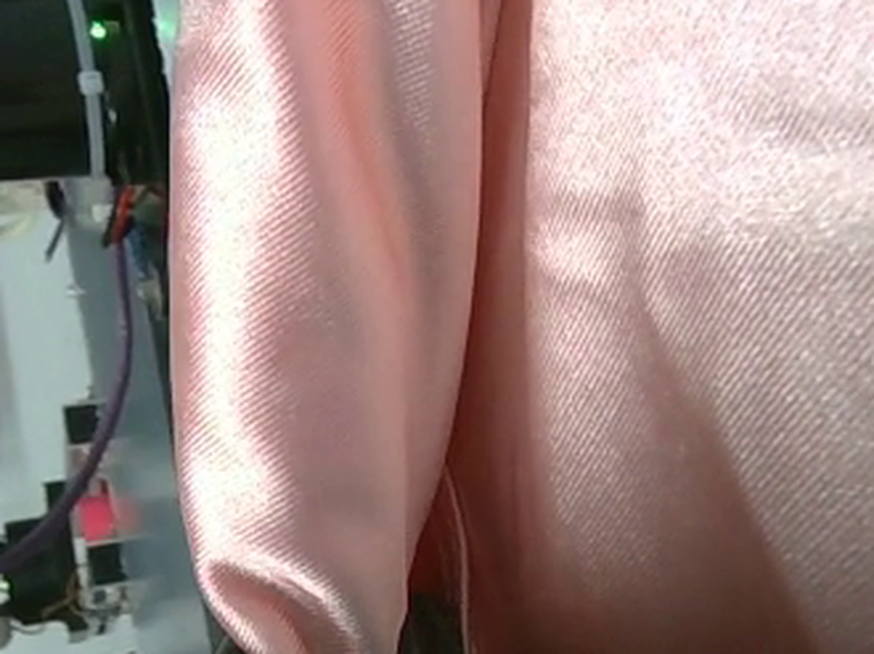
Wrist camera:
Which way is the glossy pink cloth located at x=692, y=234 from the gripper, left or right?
Right.
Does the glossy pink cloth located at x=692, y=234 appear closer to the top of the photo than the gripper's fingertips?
Yes.
